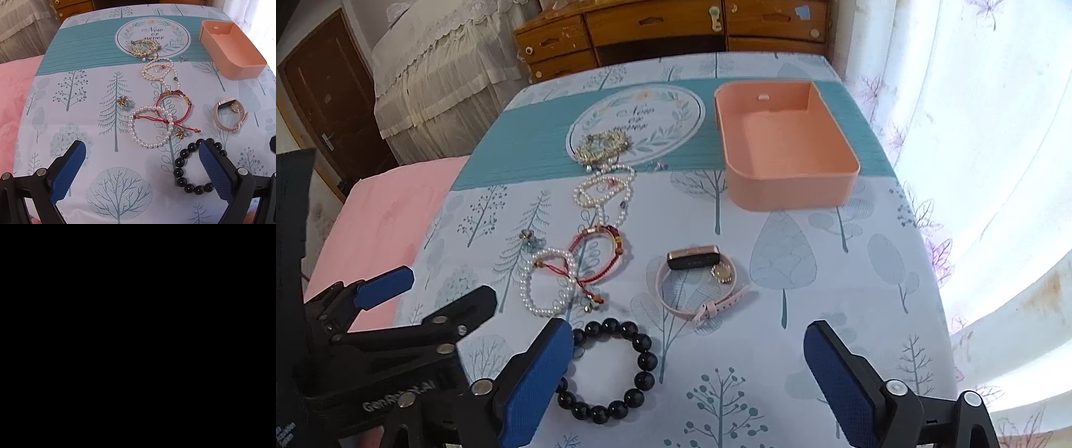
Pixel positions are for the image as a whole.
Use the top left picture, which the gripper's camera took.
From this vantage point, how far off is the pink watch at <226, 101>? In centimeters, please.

22.1 cm or so.

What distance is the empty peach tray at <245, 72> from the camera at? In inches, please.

The depth is 9.6 in.

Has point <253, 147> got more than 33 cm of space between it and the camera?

No

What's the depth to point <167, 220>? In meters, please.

Roughly 0.168 m.

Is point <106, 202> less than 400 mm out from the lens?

Yes

